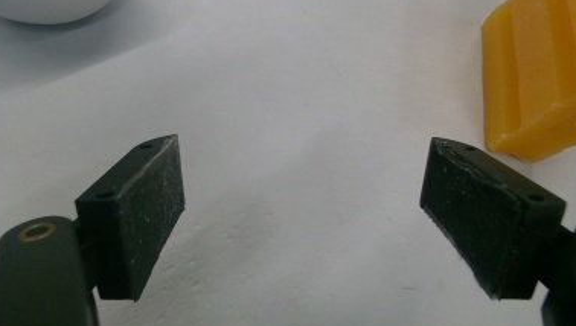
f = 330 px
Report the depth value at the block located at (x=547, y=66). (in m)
0.154 m
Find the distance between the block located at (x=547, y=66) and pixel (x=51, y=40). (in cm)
24.2 cm
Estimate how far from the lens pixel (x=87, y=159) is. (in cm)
14.2 cm
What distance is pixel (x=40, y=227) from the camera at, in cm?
6.9 cm
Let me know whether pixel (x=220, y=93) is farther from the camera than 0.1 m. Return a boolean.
True
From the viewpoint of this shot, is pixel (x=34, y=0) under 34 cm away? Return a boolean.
True
